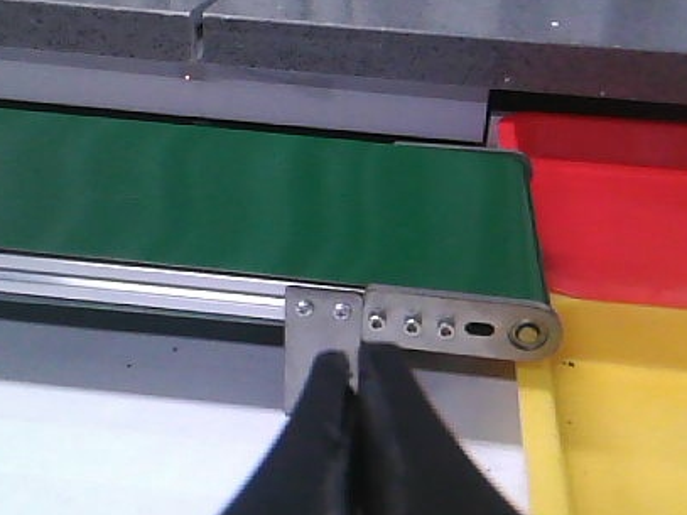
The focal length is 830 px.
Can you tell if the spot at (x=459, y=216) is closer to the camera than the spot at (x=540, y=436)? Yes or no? no
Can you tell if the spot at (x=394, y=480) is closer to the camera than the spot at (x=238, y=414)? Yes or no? yes
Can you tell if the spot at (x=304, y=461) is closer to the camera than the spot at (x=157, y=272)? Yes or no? yes
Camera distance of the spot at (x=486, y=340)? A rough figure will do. around 344mm
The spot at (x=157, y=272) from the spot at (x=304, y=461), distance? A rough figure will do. around 278mm
